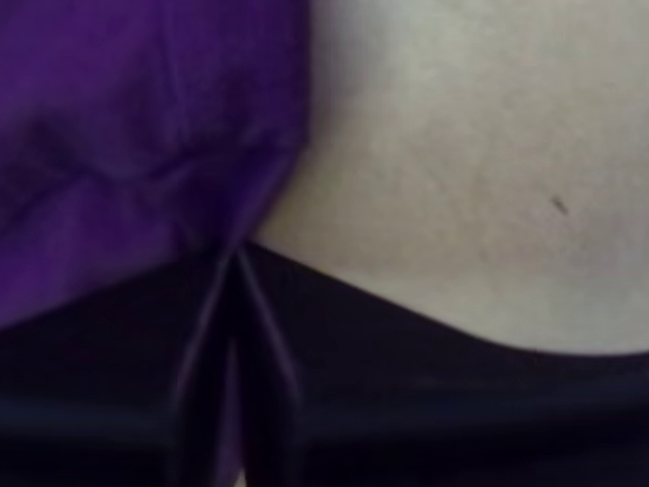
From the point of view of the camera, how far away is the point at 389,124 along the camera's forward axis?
113 mm

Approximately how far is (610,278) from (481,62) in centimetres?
4.8

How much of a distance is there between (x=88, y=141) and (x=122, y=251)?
2.1cm

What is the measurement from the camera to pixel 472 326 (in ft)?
0.402

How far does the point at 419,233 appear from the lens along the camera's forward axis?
0.118 m

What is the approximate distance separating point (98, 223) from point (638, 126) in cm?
10.1

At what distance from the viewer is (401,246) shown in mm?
119

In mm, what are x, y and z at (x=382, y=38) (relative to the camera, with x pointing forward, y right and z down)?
(108, 11, -35)

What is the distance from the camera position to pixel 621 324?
0.118 m

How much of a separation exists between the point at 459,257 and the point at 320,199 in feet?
0.092

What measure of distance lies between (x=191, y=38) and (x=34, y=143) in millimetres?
36

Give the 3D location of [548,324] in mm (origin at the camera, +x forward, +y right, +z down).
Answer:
(120, 44, 17)

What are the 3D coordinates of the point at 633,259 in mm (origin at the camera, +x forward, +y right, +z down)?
(114, 59, 6)

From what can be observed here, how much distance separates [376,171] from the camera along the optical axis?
11.6 cm

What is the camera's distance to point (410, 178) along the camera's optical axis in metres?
0.115

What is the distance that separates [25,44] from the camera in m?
0.105

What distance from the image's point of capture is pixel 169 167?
10.9 centimetres

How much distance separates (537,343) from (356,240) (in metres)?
0.042
